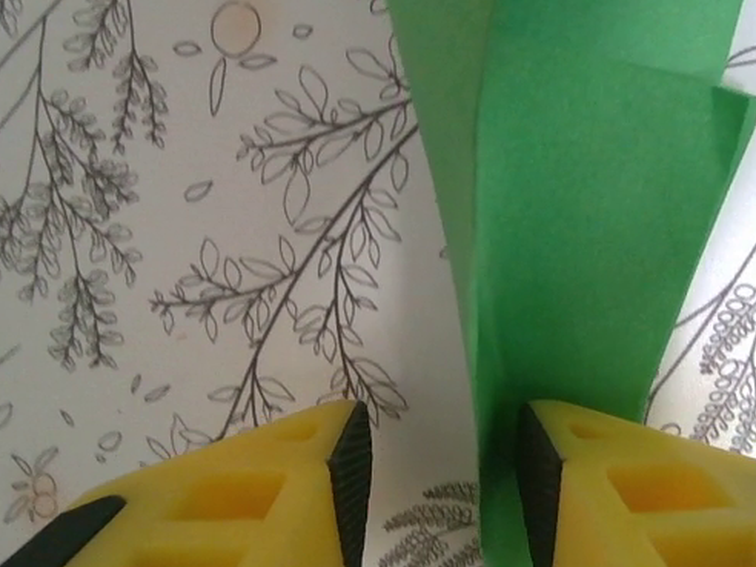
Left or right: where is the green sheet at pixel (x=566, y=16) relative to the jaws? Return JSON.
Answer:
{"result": "right"}
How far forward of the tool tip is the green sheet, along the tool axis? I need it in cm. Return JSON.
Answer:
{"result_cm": 2.0}
